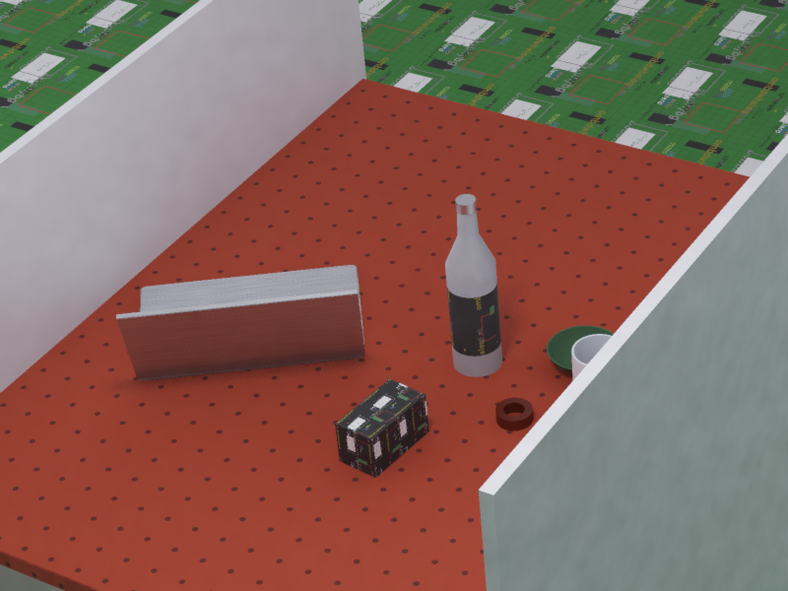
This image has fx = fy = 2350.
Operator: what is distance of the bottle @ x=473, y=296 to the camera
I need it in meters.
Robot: The camera is 3.50 m from the bottle @ x=473, y=296.
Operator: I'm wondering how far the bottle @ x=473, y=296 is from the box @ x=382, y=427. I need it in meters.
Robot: About 0.26 m.
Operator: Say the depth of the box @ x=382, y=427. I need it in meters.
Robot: Maybe 3.39 m.
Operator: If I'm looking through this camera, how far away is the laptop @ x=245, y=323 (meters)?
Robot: It's roughly 3.50 m from the lens.
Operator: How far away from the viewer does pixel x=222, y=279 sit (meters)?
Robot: Depth: 3.84 m.
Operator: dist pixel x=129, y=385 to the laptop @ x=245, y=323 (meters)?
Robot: I'd say 0.26 m.
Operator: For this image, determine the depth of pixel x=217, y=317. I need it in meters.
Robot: I'd say 3.48 m.
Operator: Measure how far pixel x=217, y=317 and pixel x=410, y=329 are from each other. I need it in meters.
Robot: Somewhere around 0.37 m.
